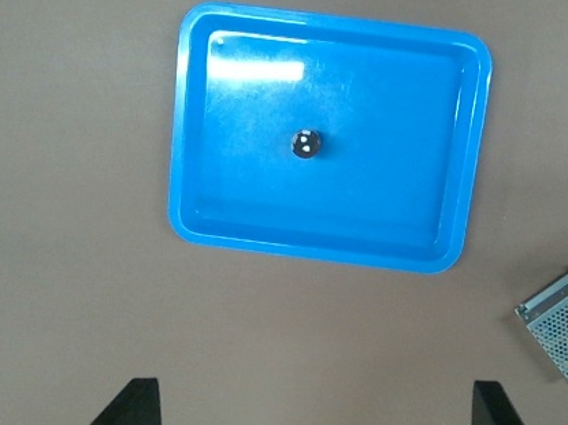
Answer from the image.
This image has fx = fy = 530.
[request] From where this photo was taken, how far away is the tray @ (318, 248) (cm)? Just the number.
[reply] 60.4
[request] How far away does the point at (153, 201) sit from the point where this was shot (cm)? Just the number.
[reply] 64.6
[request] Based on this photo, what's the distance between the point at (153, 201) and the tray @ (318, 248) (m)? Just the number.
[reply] 0.202
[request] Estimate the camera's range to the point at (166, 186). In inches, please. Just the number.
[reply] 25.2
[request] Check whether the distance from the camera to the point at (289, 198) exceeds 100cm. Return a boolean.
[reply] False
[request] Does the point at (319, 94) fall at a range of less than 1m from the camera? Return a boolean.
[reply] True
